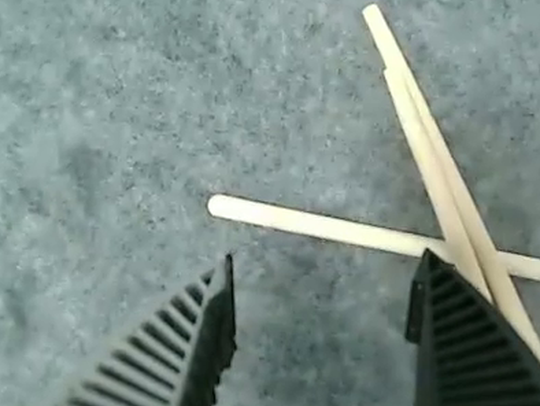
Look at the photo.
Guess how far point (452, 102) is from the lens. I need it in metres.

0.170 m.

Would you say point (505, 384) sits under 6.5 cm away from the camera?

No.

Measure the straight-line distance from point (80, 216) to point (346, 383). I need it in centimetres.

7.8 cm.

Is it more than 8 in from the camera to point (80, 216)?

No.

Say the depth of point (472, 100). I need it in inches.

6.7 in.

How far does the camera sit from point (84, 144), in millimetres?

158 mm.

